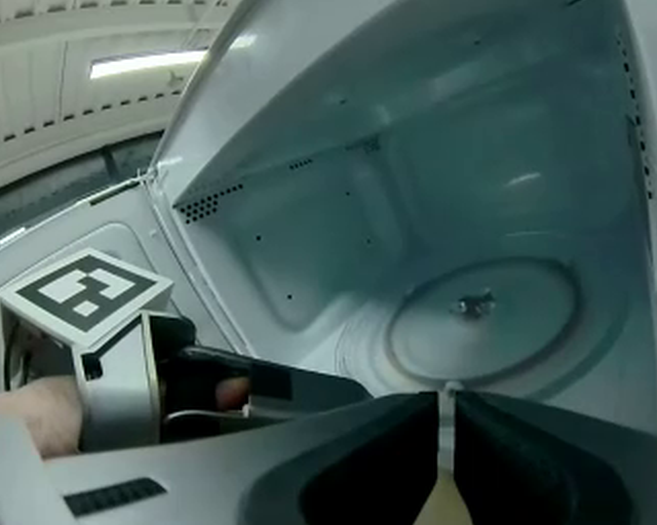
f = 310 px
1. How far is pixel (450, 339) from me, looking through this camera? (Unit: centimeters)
23.2 cm
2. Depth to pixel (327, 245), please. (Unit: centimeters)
34.1 cm
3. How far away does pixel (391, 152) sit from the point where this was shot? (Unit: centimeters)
37.6 cm
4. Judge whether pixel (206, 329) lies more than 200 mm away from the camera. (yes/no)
yes
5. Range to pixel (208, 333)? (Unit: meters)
0.265 m
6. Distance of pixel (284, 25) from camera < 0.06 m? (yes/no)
no
